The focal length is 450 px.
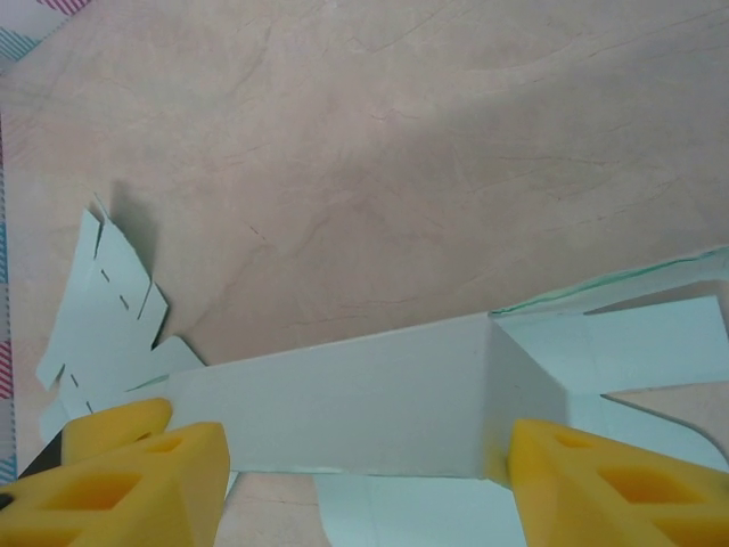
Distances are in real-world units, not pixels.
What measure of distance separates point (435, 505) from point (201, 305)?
0.23 m

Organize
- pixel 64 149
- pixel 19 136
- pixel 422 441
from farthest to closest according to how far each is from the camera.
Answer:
pixel 19 136, pixel 64 149, pixel 422 441

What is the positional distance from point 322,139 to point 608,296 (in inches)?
7.30

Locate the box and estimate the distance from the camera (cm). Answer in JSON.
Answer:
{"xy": [342, 410], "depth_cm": 11.5}

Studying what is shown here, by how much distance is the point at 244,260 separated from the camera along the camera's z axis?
33.0 cm

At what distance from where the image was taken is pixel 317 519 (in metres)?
0.29

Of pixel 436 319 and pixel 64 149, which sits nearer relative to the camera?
pixel 436 319

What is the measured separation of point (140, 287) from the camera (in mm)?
414

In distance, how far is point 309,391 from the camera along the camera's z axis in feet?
0.41

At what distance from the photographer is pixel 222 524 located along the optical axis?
35.5 centimetres

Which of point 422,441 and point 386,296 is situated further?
point 386,296

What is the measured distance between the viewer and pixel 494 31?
0.22 meters

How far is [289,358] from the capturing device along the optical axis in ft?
0.46

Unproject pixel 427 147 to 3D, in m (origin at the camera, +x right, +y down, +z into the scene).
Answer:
(0.037, -0.069, 0.241)

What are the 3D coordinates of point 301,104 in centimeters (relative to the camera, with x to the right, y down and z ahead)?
(-3.8, -11.2, 29.2)

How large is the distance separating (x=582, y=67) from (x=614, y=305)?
0.346 ft

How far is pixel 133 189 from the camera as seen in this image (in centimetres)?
41.8

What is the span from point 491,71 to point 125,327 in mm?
393
